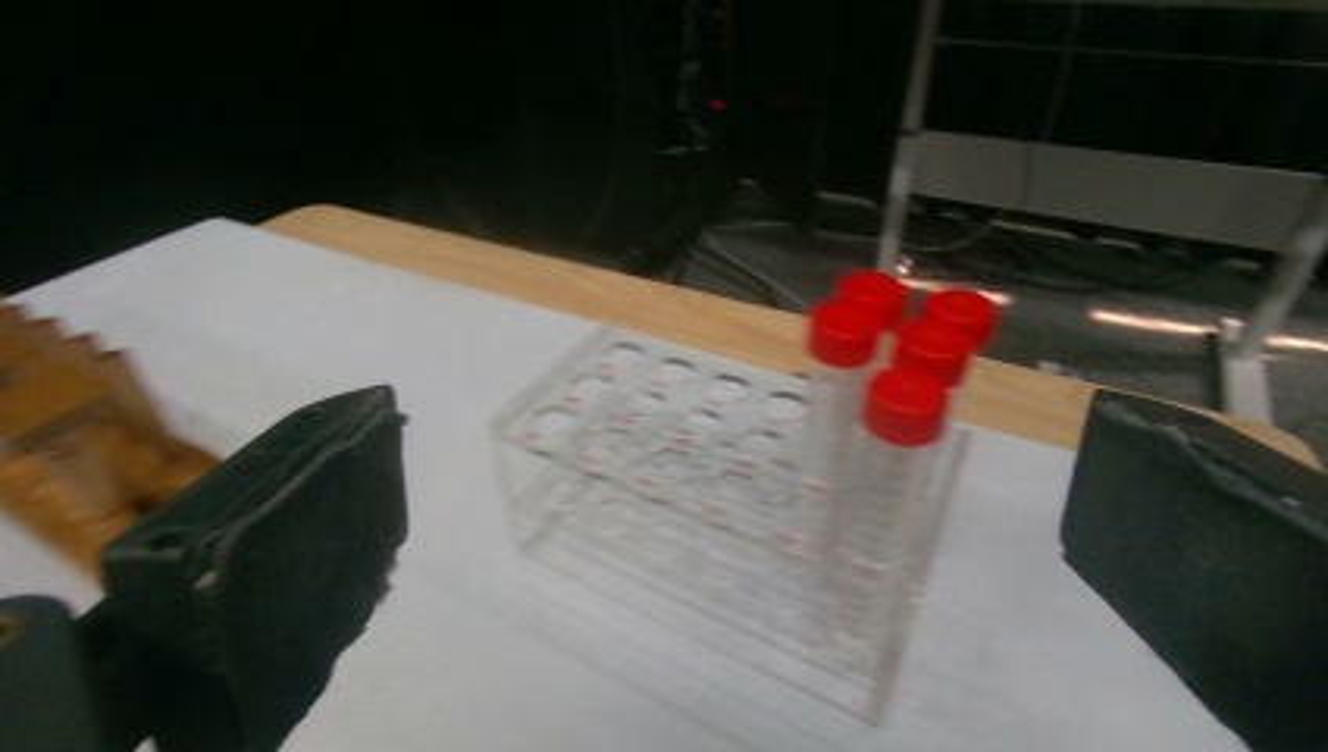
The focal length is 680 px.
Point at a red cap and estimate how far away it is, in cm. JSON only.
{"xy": [906, 396], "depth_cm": 16.7}
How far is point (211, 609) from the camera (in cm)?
5.6
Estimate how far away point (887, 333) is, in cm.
20.4
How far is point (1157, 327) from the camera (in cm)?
152.8
